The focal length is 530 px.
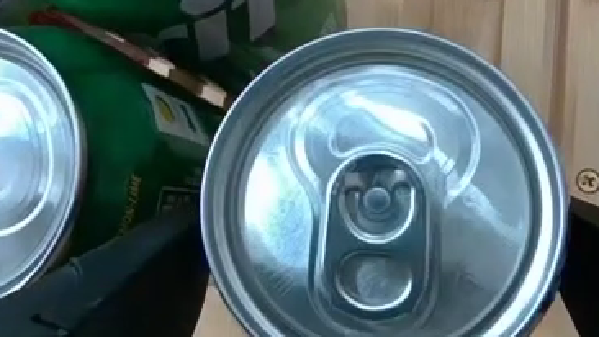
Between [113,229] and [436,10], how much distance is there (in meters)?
0.325

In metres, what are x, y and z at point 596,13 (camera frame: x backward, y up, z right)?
(-0.342, 0.106, 0.204)

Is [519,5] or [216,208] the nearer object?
[216,208]

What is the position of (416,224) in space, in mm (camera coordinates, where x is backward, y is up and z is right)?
(-80, -8, 18)

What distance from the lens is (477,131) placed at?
81 mm

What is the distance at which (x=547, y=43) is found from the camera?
34.8 cm

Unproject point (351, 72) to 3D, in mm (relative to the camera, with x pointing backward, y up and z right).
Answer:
(-85, 16, 8)

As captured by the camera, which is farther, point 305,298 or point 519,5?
point 519,5

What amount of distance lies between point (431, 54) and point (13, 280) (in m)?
0.075

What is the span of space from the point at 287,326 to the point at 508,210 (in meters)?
0.038

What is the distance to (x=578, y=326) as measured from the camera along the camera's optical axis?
3.70 inches

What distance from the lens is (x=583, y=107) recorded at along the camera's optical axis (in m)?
0.340

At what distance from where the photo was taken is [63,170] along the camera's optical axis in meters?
0.090

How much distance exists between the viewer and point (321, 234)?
0.082 metres

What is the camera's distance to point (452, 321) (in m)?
0.080

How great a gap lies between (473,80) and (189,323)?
0.064 meters

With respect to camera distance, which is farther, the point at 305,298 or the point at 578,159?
the point at 578,159

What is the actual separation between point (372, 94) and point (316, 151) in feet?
0.042

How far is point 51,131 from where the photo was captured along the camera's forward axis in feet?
0.301

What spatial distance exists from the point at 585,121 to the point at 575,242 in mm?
288

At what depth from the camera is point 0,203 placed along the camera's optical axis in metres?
0.090
